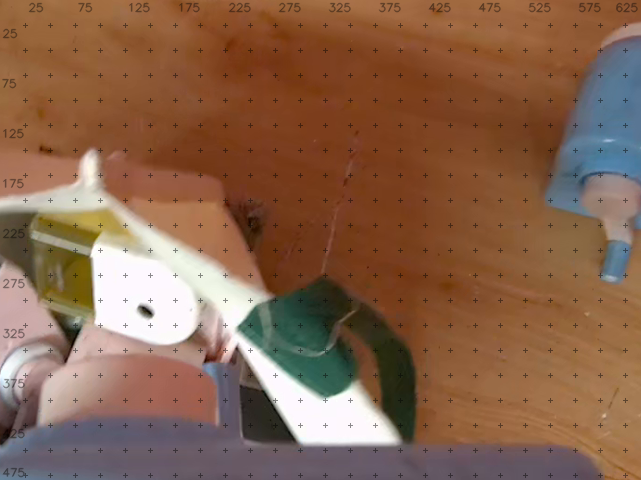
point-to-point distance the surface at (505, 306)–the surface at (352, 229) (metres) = 0.101
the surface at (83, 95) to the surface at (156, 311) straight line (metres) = 0.270
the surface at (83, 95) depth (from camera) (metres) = 0.484
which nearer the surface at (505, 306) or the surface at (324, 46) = surface at (505, 306)
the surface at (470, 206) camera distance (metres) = 0.392
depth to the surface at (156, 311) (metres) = 0.278
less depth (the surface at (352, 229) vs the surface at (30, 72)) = surface at (352, 229)
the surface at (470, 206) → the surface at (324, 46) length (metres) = 0.151
